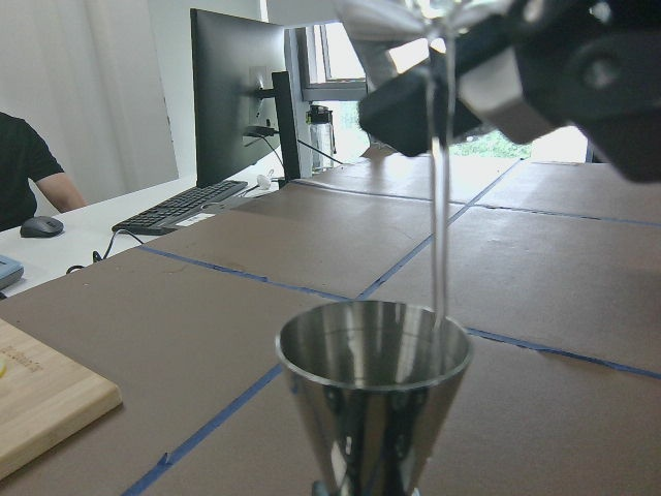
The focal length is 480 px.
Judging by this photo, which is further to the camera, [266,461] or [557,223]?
[557,223]

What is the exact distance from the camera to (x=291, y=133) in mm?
1130

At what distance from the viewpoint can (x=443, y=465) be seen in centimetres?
32.1

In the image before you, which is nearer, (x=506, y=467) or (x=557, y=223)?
(x=506, y=467)

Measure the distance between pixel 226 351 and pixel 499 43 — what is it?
0.420 m

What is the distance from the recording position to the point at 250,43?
3.429ft

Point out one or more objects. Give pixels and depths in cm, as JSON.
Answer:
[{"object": "thin stream", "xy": [443, 206], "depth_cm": 15.5}, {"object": "steel jigger", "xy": [371, 392], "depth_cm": 13.9}]

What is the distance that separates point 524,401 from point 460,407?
0.051 m

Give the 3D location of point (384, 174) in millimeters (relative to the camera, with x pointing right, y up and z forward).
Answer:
(123, 176, 1101)

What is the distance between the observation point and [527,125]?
0.095 metres

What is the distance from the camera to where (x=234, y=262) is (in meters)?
0.668

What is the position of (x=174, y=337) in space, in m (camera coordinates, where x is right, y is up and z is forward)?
(-0.162, -0.089, 0.494)

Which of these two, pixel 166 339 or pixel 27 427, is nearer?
pixel 27 427

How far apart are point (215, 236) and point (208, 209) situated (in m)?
0.305

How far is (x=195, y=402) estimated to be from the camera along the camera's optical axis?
397 mm

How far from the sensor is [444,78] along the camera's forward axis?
0.101 meters

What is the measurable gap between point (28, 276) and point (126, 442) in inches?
28.46

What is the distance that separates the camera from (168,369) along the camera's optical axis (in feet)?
1.453
